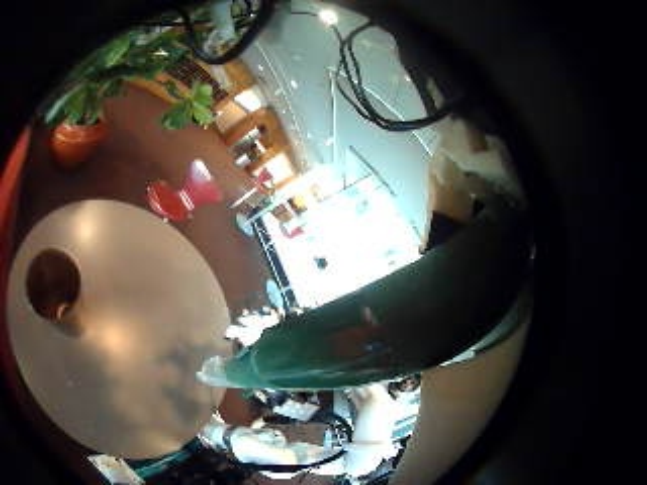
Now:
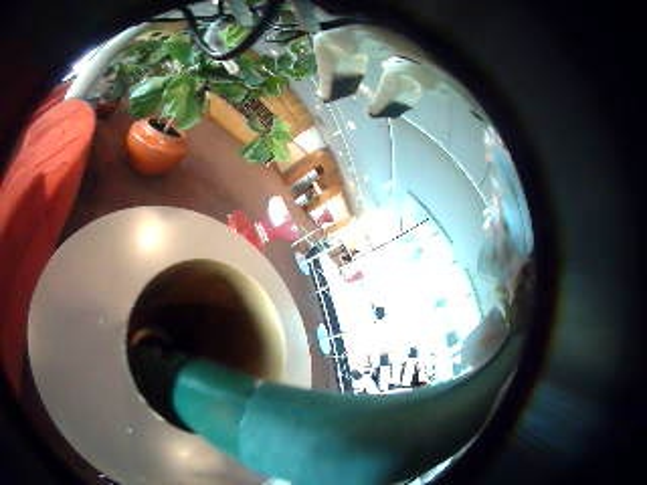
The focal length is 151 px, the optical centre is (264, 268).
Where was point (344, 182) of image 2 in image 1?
[289, 139]
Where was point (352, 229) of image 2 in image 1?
[297, 185]
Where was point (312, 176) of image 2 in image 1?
[254, 135]
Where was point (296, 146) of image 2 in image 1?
[236, 105]
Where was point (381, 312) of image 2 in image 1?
[322, 262]
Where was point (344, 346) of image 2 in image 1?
[295, 297]
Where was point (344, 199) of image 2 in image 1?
[289, 156]
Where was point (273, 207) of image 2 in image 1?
[196, 172]
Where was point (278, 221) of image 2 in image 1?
[199, 185]
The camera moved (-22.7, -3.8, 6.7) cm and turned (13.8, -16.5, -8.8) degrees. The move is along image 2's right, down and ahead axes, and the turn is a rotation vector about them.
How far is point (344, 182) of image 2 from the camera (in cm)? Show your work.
Same point in image 1: (289, 139)
Lens distortion: too large to triangulate
Depth ~ 508.6 cm
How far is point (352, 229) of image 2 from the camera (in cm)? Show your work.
Same point in image 1: (297, 185)
Lens distortion: too large to triangulate
Depth ~ 527.5 cm
